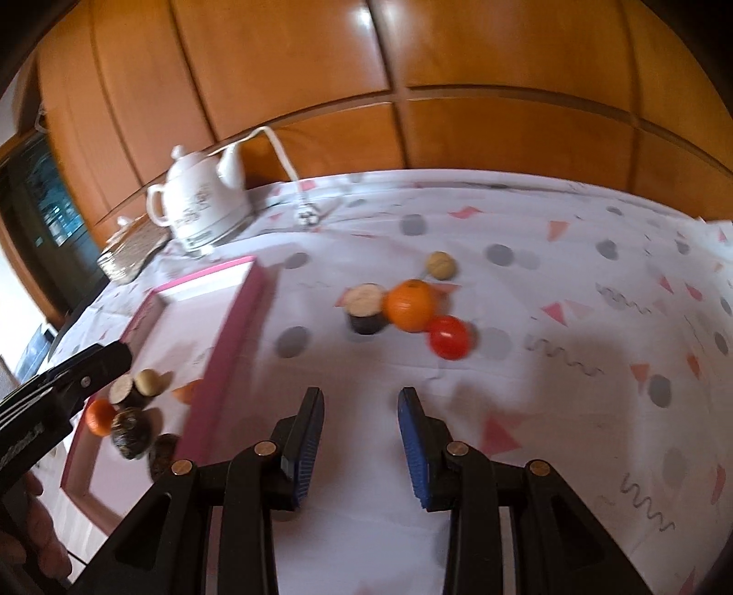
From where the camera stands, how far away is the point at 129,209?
678mm

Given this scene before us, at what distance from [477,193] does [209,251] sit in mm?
428

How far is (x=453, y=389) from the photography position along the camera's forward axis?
0.170 metres

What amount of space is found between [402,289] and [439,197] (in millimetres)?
219

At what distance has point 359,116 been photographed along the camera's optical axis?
35.5 cm

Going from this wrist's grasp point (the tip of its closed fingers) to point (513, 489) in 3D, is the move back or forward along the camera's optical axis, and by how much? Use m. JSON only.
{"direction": "back", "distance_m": 0.068}

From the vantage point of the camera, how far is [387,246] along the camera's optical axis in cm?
28.8

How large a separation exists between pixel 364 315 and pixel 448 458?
0.459 feet

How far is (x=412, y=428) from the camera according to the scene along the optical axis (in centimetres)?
9.0

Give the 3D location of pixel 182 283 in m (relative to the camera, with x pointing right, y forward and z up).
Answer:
(-0.227, 0.309, 0.046)

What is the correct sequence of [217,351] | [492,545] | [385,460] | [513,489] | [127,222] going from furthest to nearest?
[127,222], [217,351], [385,460], [513,489], [492,545]

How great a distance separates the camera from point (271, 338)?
230mm

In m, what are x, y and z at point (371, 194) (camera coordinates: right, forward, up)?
(0.019, 0.402, 0.191)

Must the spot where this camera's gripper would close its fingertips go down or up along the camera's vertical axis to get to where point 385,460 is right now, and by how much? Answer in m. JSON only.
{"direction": "down", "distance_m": 0.044}

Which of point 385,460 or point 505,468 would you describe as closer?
point 505,468

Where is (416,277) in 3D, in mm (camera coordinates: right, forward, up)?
(52, 253, 38)

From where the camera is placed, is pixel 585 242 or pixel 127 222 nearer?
pixel 585 242

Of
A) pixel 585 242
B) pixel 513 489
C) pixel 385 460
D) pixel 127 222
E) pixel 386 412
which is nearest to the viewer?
pixel 513 489

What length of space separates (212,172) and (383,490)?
47.1cm

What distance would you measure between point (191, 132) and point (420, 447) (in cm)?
68.9

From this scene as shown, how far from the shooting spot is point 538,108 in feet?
0.815

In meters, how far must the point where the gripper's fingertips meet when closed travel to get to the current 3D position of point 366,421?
0.045

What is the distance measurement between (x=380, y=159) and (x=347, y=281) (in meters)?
0.264

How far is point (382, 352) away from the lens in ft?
0.664

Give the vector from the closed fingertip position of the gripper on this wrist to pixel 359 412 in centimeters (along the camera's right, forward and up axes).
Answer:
(-0.1, 4.2, -2.2)

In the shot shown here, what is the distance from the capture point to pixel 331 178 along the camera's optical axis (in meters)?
0.411
